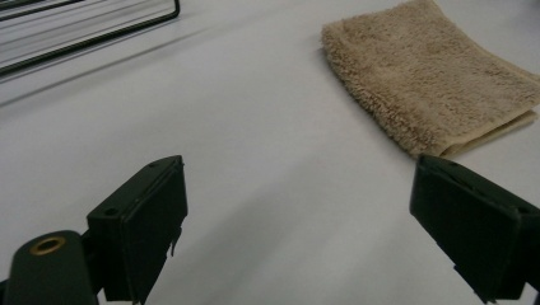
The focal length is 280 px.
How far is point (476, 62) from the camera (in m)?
0.211
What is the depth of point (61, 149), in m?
0.155
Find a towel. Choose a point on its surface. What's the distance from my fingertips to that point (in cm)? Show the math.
Where the fingertips would meet: pixel (293, 170), depth ~ 11.4 cm
Towel: pixel (447, 97), depth ~ 18.6 cm
Ahead = object depth - fingertip depth = 18.6 - 11.4 = 7.2 cm
Right of the fingertips ~ 11.0 cm
Down from the fingertips ~ -4.5 cm
Total distance = sqrt(ahead**2 + right**2 + down**2) = sqrt(7.2**2 + 11.0**2 + (-4.5)**2) = 13.9 cm
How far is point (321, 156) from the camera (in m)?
0.170
